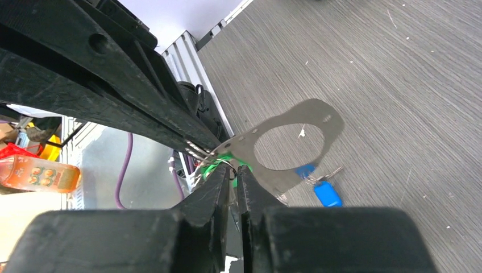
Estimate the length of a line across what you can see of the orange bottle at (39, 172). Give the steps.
True size ≈ 7.7 cm
Endpoints: (37, 190), (41, 159)
Size in pixels = √((41 − 37)² + (190 − 159)²) = 31 px
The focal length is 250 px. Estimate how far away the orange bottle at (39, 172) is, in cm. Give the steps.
Distance = focal length × true size ÷ size in pixels = 250 × 7.7 ÷ 31 = 62.1 cm
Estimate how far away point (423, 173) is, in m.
0.28
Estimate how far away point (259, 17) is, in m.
0.49
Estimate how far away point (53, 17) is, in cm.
9.1
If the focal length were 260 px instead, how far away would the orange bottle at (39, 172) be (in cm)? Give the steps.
Distance = focal length × true size ÷ size in pixels = 260 × 7.7 ÷ 31 = 64.6 cm
